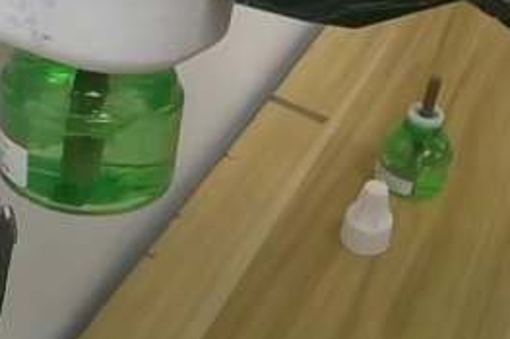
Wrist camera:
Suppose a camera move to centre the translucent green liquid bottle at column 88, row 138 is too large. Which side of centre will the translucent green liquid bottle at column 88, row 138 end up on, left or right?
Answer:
right
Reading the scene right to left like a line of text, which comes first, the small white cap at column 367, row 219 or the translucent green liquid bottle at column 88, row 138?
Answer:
the small white cap
